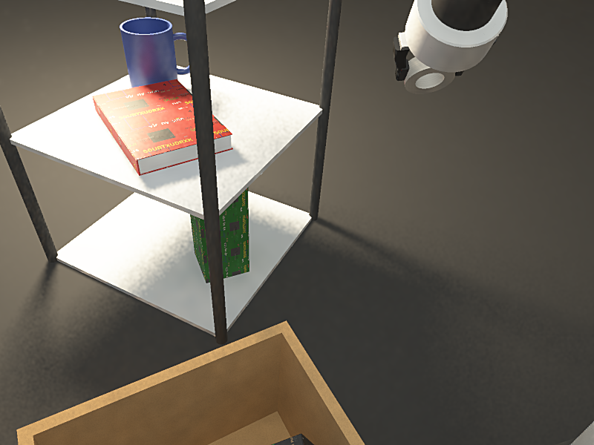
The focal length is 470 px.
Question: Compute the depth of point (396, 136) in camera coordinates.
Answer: I'd estimate 114.9 centimetres.

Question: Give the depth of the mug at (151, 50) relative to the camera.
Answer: Approximately 69.5 centimetres.

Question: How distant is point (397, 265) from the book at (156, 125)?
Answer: Somewhere around 45.6 centimetres.

